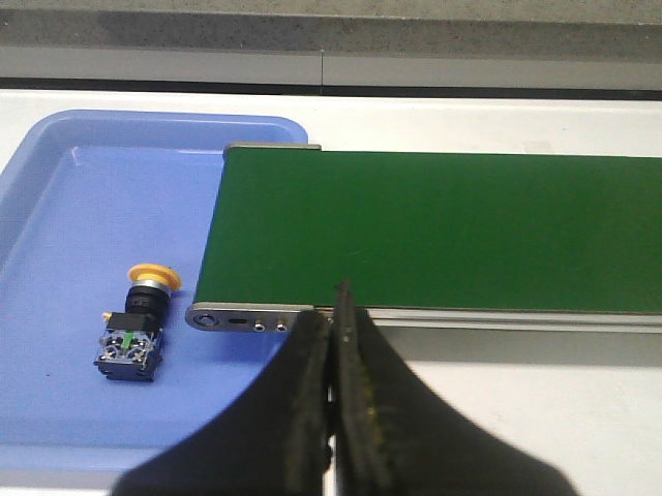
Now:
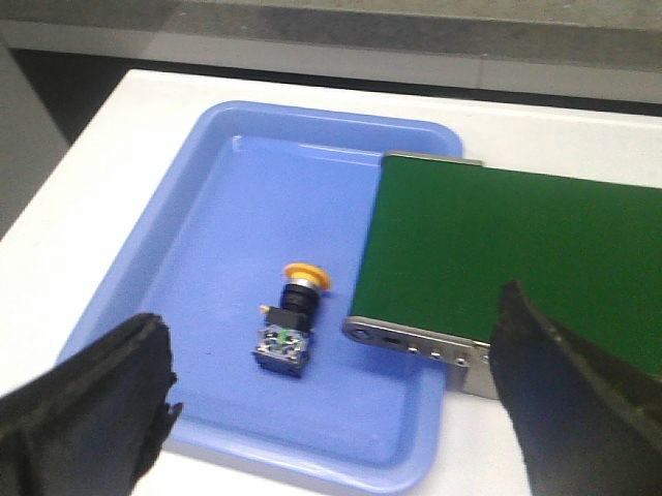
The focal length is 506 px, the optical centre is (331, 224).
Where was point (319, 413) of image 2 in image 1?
[173, 414]
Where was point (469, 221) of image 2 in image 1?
[309, 200]
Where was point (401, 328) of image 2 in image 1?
[246, 306]
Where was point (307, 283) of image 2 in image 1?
[154, 283]
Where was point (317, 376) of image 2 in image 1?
[170, 377]
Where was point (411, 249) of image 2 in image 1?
[253, 231]
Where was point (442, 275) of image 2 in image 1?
[284, 252]
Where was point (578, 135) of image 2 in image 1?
[416, 121]
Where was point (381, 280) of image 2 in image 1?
[223, 264]
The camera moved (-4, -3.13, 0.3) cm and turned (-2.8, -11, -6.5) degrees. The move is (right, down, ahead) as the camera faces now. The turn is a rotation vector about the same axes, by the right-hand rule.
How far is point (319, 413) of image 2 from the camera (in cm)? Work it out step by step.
Match in image 1: (173, 414)
Lens distortion: small
With the camera's turn undone = (173, 414) rotated by (2.8, 11, 6.5) degrees = (259, 366)
Disparity in x = 259 − 319 = -60 px
Pixels from centre = 259 − 331 = -72 px
Depth = (focal length × move right − pixels from centre × move ahead) / disparity = (506 × (-4) − (-72) × 0.3) / (-60) = (-2024 − (-21.6)) / (-60) = -2002.4 / (-60) = 33.4 cm
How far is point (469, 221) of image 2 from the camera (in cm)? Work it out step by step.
Match in image 1: (309, 200)
Lens distortion: small
With the camera's turn undone = (309, 200) rotated by (2.8, 11, 6.5) degrees = (411, 178)
Disparity in x = 411 − 469 = -58 px
Pixels from centre = 411 − 331 = 80 px
Depth = (focal length × move right − pixels from centre × move ahead) / disparity = (506 × (-4) − 80 × 0.3) / (-58) = (-2024 − 24) / (-58) = -2048 / (-58) = 35.3 cm
